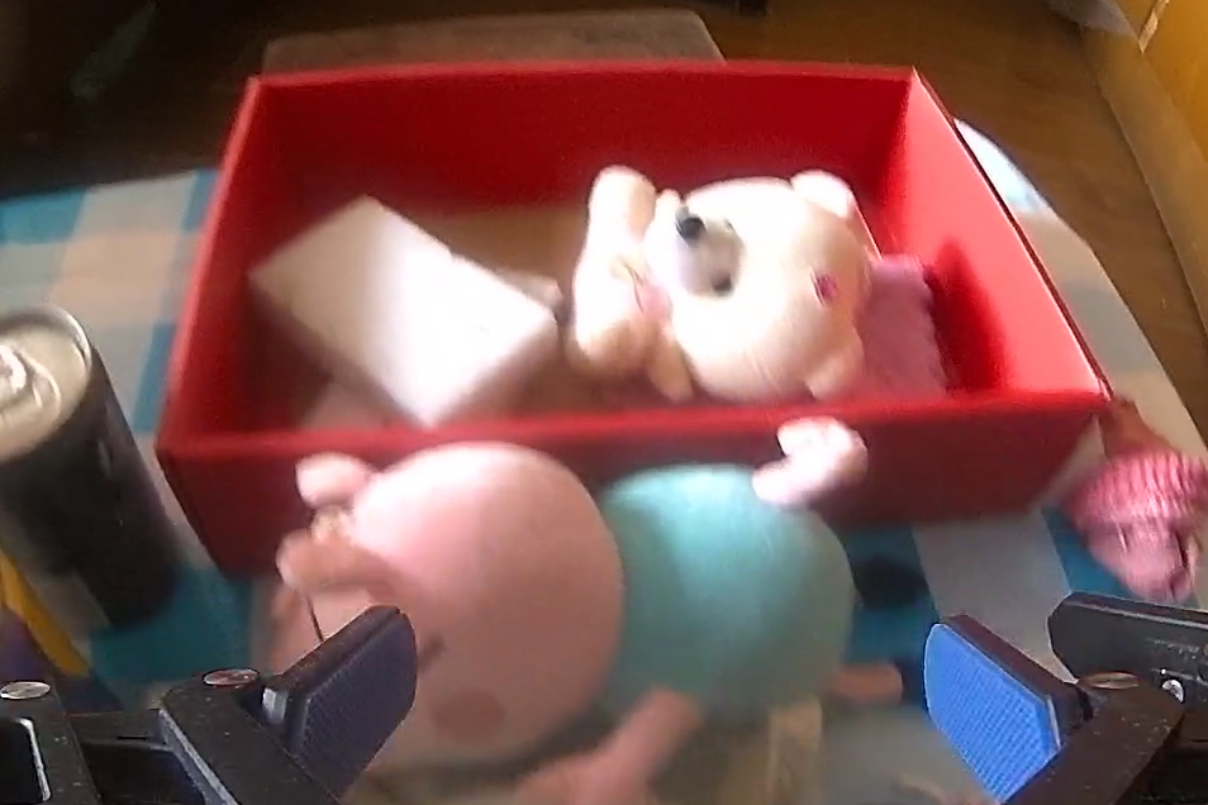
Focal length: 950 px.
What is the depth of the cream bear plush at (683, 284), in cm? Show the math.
Physical span ≈ 10.1 cm
Edges: (572, 280), (866, 291)
Apparent span = sqrt((866 - 572)^2 + (291 - 280)^2) = 294 px
Distance from the camera = focal length * physical span / apparent span = 950 * 10.1 / 294 = 32.6 cm
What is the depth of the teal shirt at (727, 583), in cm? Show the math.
Physical span ≈ 6.4 cm
Edges: (724, 466), (731, 715)
Apparent span = sqrt((731 - 724)^2 + (715 - 466)^2) = 249 px
Distance from the camera = focal length * physical span / apparent span = 950 * 6.4 / 249 = 24.4 cm
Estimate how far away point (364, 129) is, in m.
0.356
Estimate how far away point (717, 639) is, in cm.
22.1
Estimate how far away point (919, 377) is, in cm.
34.3
